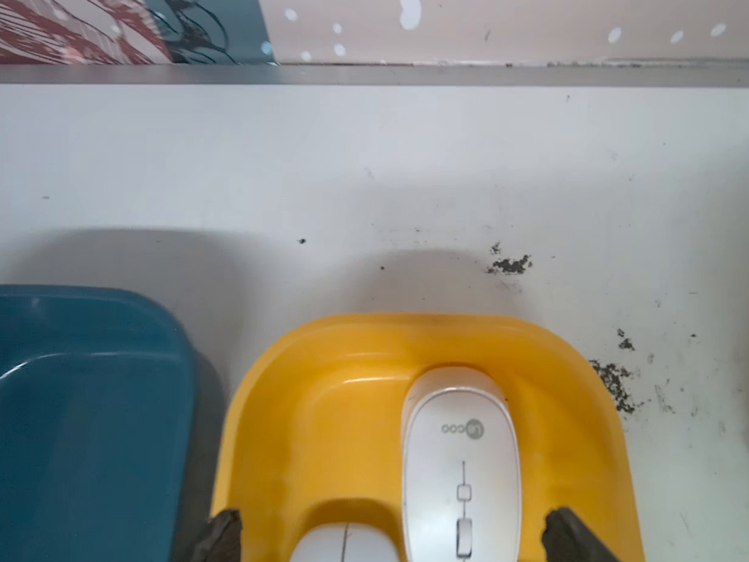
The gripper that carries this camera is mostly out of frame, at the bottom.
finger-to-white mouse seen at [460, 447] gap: 10.7 cm
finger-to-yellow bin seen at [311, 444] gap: 13.8 cm
